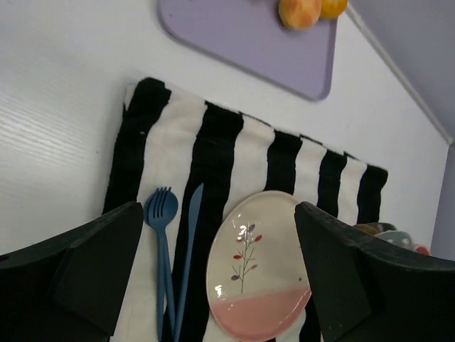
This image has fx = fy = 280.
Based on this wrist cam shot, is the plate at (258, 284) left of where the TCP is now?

No.

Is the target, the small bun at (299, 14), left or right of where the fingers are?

Right.

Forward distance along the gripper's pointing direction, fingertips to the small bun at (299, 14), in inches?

About 13.6 inches.

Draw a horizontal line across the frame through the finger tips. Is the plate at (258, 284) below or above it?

Below.

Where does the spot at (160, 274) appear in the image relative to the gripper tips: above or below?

Below.

